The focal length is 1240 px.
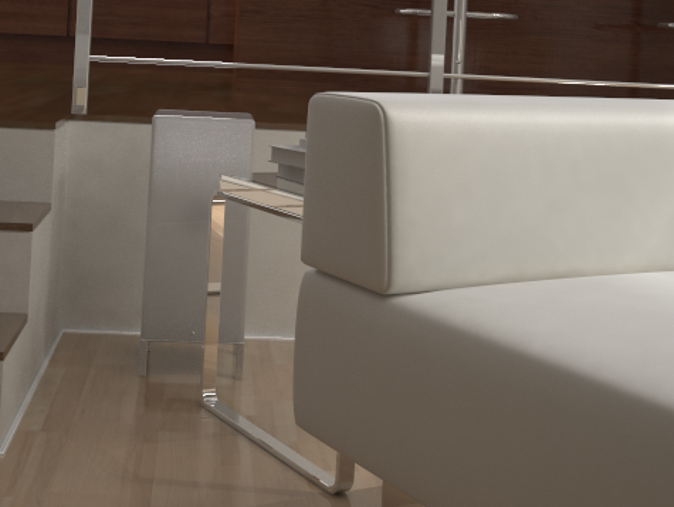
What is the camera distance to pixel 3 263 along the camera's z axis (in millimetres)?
2111

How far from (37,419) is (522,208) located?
3.34ft

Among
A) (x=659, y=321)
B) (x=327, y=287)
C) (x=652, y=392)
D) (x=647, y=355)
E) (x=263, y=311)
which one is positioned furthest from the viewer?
(x=263, y=311)

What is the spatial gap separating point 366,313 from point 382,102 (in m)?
0.22

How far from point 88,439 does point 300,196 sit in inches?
20.0

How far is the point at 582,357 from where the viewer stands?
111 cm

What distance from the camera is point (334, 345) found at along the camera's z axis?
1408mm

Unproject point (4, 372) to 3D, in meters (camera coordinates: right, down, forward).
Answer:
(-0.50, 0.18, 1.91)

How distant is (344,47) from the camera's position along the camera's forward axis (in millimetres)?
3869

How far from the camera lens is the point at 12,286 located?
212 centimetres

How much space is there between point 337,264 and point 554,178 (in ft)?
0.87

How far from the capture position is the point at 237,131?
2.29 m

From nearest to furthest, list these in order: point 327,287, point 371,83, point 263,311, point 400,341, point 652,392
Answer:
point 652,392
point 400,341
point 327,287
point 263,311
point 371,83

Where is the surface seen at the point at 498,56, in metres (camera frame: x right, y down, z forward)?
(0.52, -0.62, 3.93)

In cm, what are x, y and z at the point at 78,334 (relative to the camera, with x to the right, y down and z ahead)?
(-53, 16, 263)

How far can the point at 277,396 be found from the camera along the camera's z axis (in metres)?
2.28

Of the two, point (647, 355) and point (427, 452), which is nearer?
point (647, 355)

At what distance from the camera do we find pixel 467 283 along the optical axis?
4.50 feet

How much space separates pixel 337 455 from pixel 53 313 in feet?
2.97

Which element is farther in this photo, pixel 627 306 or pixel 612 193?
pixel 612 193

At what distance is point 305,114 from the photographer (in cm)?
294

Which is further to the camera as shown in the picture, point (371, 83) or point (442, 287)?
point (371, 83)

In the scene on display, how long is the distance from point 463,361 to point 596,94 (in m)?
2.93
